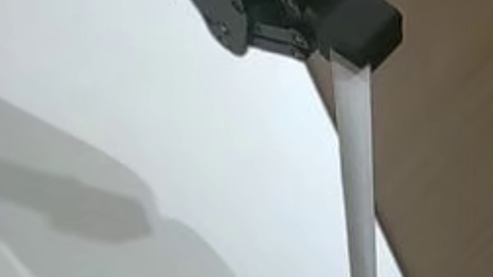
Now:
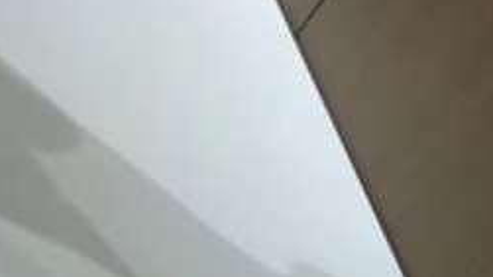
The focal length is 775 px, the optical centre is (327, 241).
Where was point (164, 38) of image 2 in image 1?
[163, 37]
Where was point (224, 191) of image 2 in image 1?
[224, 190]
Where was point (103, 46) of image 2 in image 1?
[102, 45]
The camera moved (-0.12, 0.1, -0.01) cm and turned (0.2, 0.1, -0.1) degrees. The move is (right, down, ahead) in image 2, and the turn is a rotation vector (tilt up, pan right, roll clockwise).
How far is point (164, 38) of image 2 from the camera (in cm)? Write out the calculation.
In image 1: (163, 37)
Lens distortion: small
With the camera's turn undone = (163, 37) rotated by (-0.2, -0.1, 0.1) degrees = (162, 40)
Parallax in x = 162 - 164 = -2 px, too small to triangulate
Depth ≈ 58.0 cm
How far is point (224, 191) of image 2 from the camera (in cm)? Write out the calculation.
In image 1: (224, 190)
Lens distortion: small
With the camera's turn undone = (224, 190) rotated by (-0.2, -0.1, 0.1) degrees = (223, 193)
Parallax in y = 193 - 191 = 2 px, too small to triangulate
Depth ≈ 52.2 cm
